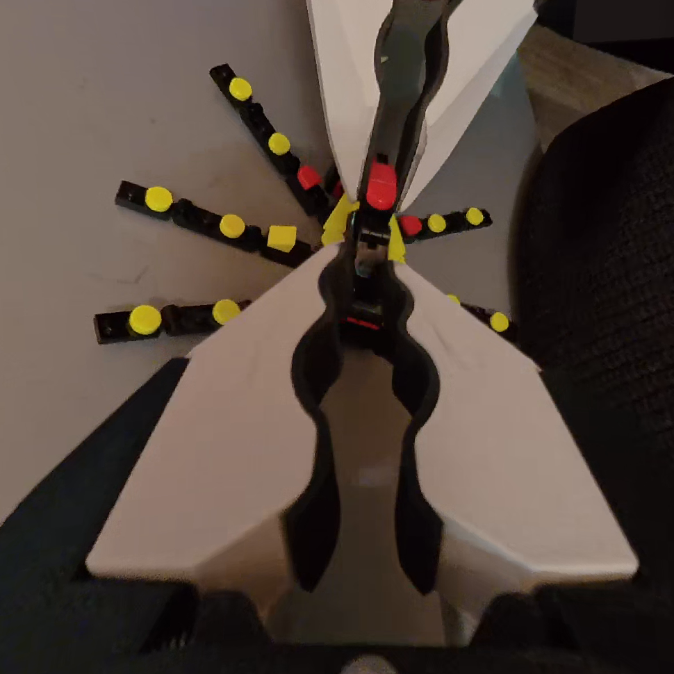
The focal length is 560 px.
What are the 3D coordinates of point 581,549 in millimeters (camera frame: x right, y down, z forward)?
(29, 25, 66)

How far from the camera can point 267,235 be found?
0.663 feet

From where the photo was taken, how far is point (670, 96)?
0.675 ft

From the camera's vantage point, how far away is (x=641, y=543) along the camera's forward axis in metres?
0.066

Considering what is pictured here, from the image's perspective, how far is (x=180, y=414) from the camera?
3.44 inches

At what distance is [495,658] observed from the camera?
5.3 centimetres

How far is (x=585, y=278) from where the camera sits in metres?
0.201

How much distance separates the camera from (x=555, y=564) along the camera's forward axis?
0.211 ft

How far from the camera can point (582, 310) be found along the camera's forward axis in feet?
0.655

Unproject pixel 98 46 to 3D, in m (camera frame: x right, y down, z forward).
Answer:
(-0.086, -0.107, 0.206)

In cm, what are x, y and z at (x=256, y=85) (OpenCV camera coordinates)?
(-3.3, -10.6, 23.2)

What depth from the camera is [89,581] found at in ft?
0.219
